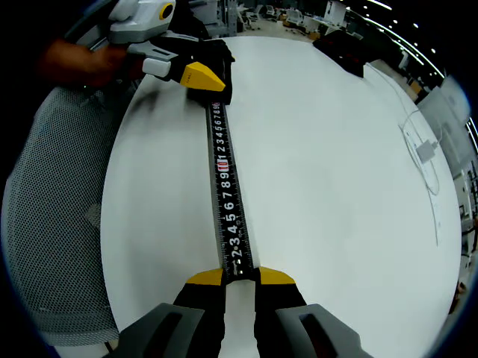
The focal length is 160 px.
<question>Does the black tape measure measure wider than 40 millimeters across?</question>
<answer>no</answer>
